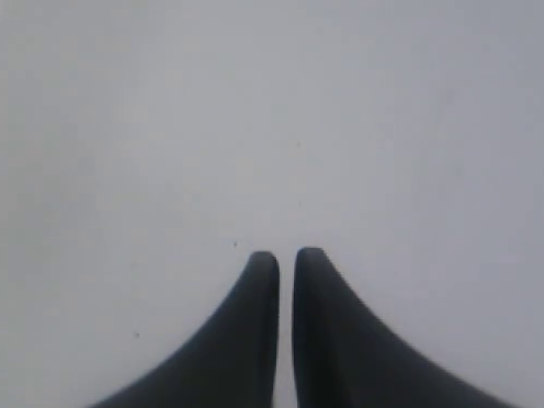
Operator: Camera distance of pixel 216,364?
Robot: The depth is 7.2 cm.
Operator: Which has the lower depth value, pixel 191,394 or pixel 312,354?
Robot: Pretty sure it's pixel 191,394.
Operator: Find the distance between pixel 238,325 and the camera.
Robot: I'd say 8.4 cm.
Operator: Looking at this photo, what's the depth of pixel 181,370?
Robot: Looks like 7.1 cm.
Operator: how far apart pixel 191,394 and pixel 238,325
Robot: Estimated: 2.1 cm.
